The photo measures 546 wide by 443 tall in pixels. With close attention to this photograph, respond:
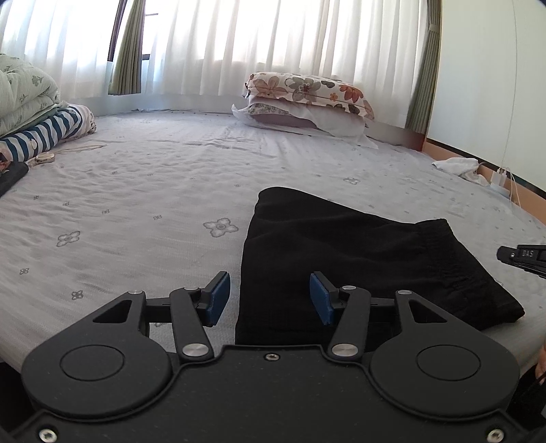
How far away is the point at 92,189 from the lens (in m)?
0.345

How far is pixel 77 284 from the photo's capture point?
6.68 inches

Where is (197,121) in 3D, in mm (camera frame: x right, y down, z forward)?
(-386, -469, 1219)

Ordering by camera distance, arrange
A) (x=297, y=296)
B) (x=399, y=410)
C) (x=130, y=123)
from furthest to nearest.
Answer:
(x=130, y=123) → (x=297, y=296) → (x=399, y=410)

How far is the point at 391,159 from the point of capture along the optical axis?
1.058m

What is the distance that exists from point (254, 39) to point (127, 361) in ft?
5.977

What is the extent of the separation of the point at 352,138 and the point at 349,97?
22.4cm

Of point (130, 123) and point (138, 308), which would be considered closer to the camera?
point (138, 308)

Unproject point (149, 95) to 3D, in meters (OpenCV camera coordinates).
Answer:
(-0.893, -0.844, 1.553)

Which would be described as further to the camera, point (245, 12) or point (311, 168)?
point (245, 12)

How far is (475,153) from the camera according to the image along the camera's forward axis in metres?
1.094

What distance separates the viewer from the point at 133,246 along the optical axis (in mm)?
240

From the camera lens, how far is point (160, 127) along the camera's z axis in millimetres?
965

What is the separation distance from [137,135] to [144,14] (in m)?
1.237

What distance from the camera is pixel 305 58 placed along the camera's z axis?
4.872ft

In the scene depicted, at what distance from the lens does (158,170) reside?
18.25 inches

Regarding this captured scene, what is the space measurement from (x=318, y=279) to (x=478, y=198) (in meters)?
0.944
